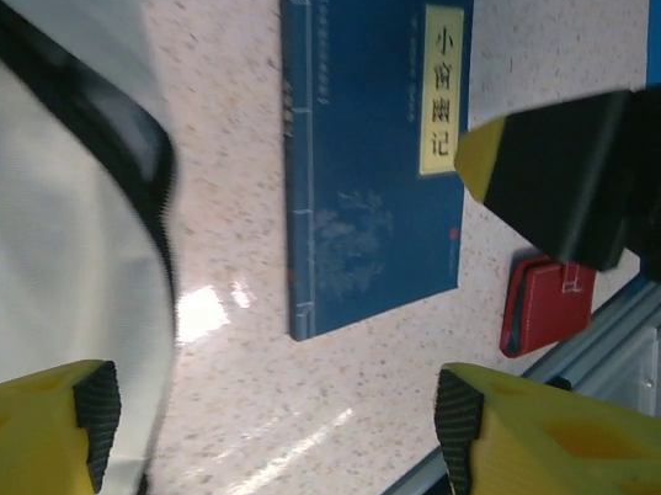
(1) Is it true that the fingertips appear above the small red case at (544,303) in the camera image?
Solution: no
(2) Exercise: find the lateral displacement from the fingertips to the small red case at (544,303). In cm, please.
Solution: right 20.6
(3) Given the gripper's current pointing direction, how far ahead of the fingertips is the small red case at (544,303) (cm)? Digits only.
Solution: 22.7
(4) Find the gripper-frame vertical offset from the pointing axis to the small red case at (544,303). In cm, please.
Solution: down 15.5
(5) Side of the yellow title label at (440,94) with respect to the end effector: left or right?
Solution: right
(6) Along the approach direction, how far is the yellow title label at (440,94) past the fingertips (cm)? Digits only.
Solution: 20.6
